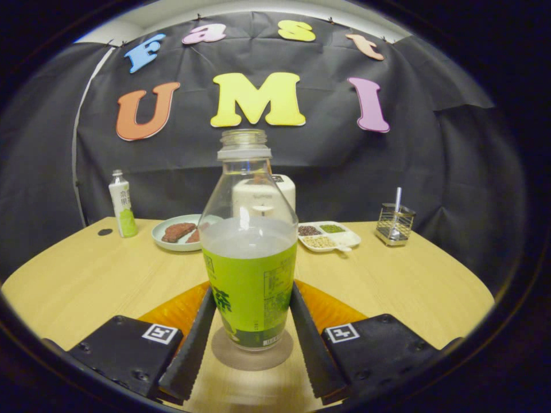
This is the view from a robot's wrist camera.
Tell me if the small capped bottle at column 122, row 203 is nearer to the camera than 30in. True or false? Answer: true
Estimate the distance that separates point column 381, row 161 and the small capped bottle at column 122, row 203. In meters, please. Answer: 0.892m
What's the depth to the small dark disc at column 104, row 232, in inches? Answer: 16.1in
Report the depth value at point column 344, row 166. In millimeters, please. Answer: 623mm
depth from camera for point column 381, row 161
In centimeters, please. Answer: 62.4cm
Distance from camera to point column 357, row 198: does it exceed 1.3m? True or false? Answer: false
